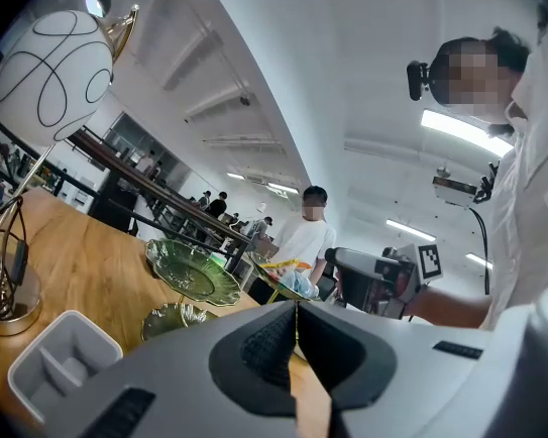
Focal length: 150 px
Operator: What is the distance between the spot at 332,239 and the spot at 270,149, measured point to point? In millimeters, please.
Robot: 3619 mm
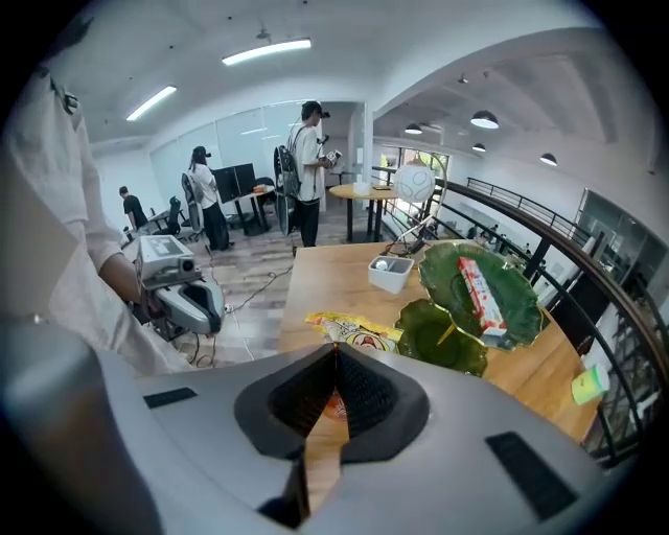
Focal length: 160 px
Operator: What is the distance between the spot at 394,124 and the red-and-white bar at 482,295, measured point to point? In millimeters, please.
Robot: 5899 mm
